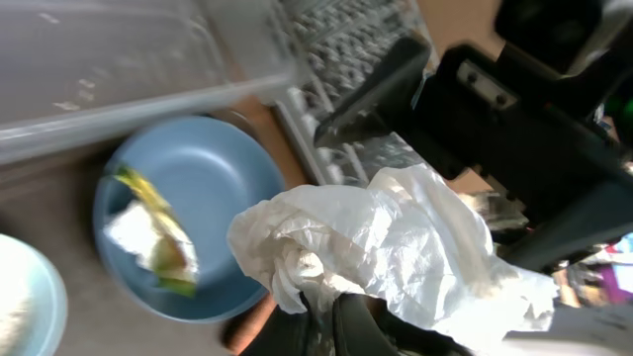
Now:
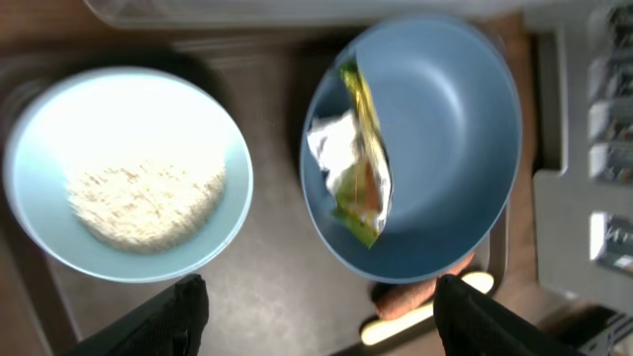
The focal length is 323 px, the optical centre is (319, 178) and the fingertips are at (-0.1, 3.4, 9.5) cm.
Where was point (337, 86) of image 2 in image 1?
[119, 186]
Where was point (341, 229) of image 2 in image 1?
[168, 295]
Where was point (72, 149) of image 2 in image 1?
out of view
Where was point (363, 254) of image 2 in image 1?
[192, 306]
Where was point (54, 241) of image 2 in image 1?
out of view
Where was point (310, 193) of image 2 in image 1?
[125, 277]
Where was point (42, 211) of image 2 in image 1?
out of view
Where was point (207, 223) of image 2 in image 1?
[20, 350]
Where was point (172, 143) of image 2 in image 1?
out of view
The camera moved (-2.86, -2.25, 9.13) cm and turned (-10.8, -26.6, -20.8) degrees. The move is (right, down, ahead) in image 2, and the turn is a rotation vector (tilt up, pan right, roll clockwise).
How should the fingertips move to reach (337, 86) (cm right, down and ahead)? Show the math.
In image 1: (119, 186)
Lens distortion: small, but the point shifts too little to triangulate reliably
Depth ≈ 22.0 cm
Right of the camera = (x − centre x) × depth / focal length = (337 − 319) × 22.0 / 323 = 1.2 cm
Down from the camera = (y − centre y) × depth / focal length = (86 − 178) × 22.0 / 323 = -6.3 cm
Offset = (right, down, depth) − fingertips = (1.2, -6.3, 22.0) − (-0.1, 3.4, 9.5) = (1.3, -9.7, 12.5) cm
Between the fingers? no
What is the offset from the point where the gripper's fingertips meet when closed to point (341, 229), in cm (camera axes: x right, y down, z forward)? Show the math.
In image 1: (168, 295)
Lens distortion: small
Without the rotation = (168, 295) rotated by (10.8, 26.6, 20.8) degrees = (311, 194)
Disparity in y = 194 − 229 = -35 px
Pixels from centre = 194 − 178 = 16 px
Depth = (focal length × move down − pixels from centre × move ahead) / disparity = (323 × (-2.25) − 16 × 9.13) / (-35) = (-726.75 − 146.08) / (-35) = -872.83 / (-35) = 24.9 cm
Right of the camera = (x − centre x) × depth / focal length = (341 − 319) × 24.9 / 323 = 1.7 cm
Down from the camera = (y − centre y) × depth / focal length = (229 − 178) × 24.9 / 323 = 3.9 cm
Offset = (right, down, depth) − fingertips = (1.7, 3.9, 24.9) − (-0.1, 3.4, 9.5) = (1.8, 0.5, 15.4) cm
Between the fingers? no
